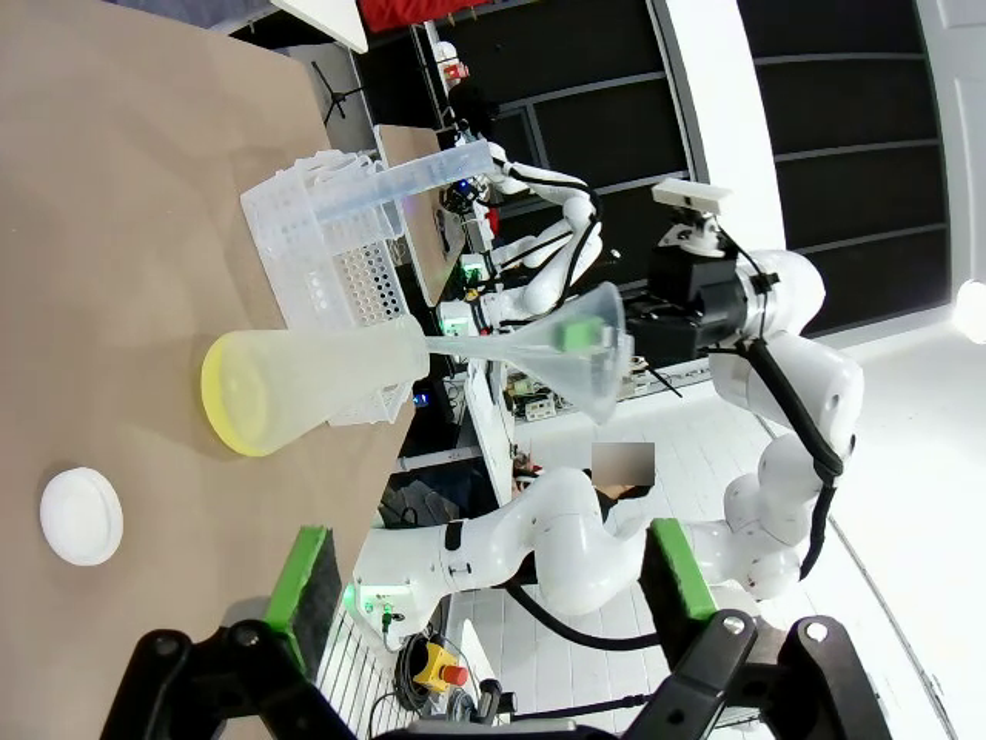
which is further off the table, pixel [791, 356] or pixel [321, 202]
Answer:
pixel [791, 356]
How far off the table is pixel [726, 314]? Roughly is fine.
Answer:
411 millimeters
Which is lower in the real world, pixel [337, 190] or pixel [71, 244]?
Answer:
pixel [71, 244]
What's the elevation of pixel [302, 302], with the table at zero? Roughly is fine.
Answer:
28 millimeters
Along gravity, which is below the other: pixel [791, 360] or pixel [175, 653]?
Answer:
pixel [175, 653]
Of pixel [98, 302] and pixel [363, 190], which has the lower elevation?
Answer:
pixel [98, 302]
